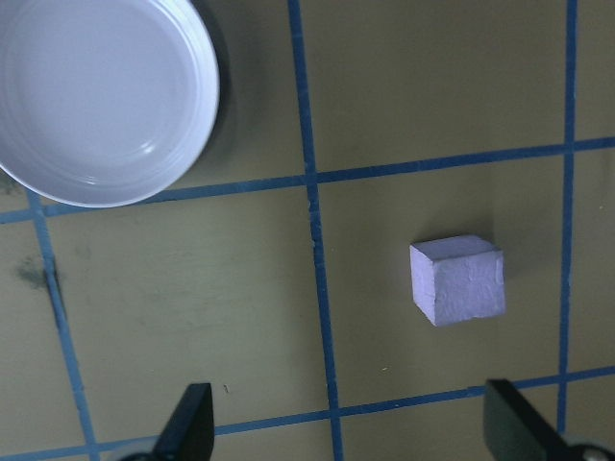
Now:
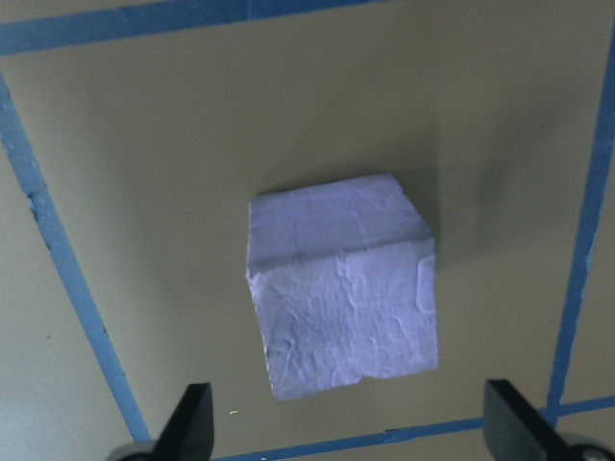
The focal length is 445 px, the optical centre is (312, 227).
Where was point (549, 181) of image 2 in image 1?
[544, 239]
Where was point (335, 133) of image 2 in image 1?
[448, 215]
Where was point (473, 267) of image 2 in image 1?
[512, 283]
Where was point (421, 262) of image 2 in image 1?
[497, 260]
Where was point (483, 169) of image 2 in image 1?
[514, 233]
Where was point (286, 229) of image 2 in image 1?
[437, 251]
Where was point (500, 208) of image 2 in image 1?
[522, 252]
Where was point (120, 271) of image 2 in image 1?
[344, 279]
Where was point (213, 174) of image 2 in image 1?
[394, 233]
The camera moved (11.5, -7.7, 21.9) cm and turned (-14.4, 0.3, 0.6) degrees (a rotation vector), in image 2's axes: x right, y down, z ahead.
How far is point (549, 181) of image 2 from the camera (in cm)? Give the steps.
Same point in image 1: (544, 239)
Lens distortion: small
Without the rotation = (544, 239) rotated by (14.4, -0.3, -0.6) degrees = (547, 123)
Parallax in y = 123 - 181 = -58 px
Pixels from centre = 123 - 227 = -104 px
Depth = (focal length * move down - pixels from centre * move ahead) / parallax = (445 * (-7.7) - (-104) * 21.9) / (-58) = (-3426.5 - (-2277.6)) / (-58) = -1148.9 / (-58) = 19.8 cm
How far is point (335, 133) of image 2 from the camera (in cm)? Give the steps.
Same point in image 1: (448, 215)
Lens distortion: small
Without the rotation = (448, 215) rotated by (14.4, -0.3, -0.6) degrees = (450, 98)
Parallax in x = 450 - 335 = 115 px
Pixels from centre = 450 - 312 = 138 px
Depth = (focal length * move right - pixels from centre * move ahead) / parallax = (445 * 11.5 - 138 * 21.9) / 115 = (5117.5 - 3022.2) / 115 = 2095.3 / 115 = 18.2 cm
